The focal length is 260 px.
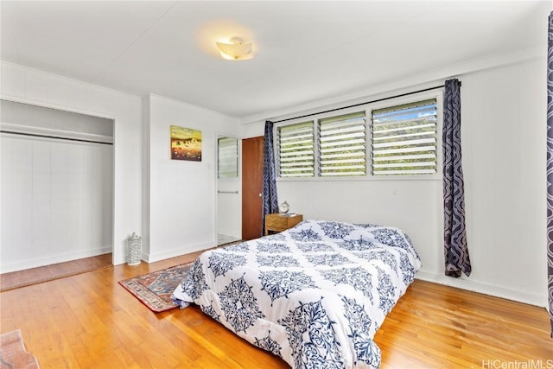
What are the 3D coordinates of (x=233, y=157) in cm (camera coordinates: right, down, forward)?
(-90, -56, 541)

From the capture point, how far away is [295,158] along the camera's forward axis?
4422 mm

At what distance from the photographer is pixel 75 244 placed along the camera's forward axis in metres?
3.91

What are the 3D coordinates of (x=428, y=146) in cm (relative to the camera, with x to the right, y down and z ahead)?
(183, -46, 311)

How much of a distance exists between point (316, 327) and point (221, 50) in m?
2.23

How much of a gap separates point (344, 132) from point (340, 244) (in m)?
1.71

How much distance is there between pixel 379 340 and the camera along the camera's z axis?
1928mm

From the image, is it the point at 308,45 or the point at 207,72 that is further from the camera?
the point at 207,72

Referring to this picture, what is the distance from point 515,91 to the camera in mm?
2578

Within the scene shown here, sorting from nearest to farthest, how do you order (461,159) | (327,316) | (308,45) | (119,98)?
(327,316), (308,45), (461,159), (119,98)

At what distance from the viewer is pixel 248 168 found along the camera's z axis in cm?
505

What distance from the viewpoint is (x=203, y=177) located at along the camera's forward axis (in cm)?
451

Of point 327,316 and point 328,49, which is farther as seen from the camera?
point 328,49

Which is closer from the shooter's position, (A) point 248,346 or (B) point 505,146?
(A) point 248,346

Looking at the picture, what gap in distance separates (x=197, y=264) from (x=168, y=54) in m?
2.08

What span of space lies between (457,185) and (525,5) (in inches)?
64.0

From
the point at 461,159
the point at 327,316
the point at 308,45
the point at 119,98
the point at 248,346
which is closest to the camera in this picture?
the point at 327,316

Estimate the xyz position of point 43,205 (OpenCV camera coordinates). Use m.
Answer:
(-3.26, 0.29, 3.62)

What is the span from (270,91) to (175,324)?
9.70 ft

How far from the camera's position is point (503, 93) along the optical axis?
265 cm

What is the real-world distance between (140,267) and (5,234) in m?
1.68

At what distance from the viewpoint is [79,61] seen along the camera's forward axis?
8.95 ft

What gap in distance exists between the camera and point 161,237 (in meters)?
3.91
